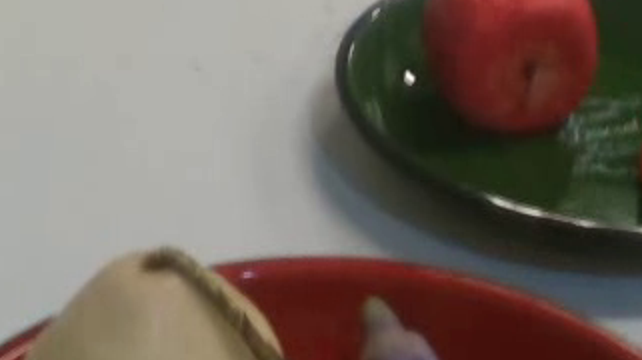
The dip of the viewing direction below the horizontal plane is 34 degrees.
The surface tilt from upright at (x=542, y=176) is 89 degrees.
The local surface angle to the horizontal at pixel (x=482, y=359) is 54 degrees.
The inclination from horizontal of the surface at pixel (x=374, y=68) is 48 degrees.
